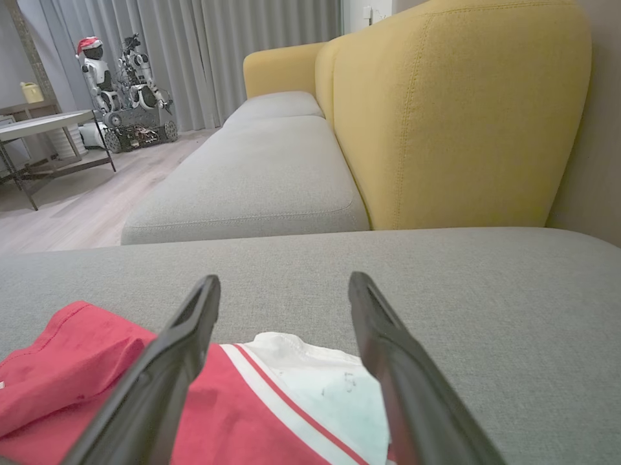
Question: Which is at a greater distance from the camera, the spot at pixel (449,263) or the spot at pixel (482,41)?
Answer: The spot at pixel (482,41)

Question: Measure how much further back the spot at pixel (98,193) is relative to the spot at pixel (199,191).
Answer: 122.0cm

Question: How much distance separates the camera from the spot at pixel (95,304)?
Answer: 35.4cm

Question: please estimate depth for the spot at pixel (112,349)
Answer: 24.1cm

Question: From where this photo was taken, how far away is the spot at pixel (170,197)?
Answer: 73.6cm

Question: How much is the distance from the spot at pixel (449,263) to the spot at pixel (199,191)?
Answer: 56.7cm

